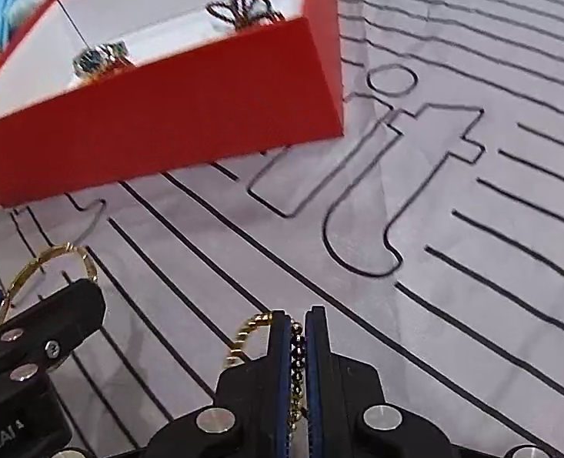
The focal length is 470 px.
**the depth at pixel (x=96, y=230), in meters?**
~0.235 meters

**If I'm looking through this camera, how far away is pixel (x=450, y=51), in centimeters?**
~22.9 centimeters

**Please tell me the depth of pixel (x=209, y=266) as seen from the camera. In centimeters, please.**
~20.0 centimeters

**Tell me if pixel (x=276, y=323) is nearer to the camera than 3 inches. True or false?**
false

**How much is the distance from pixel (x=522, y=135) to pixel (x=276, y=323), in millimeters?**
~141 millimeters

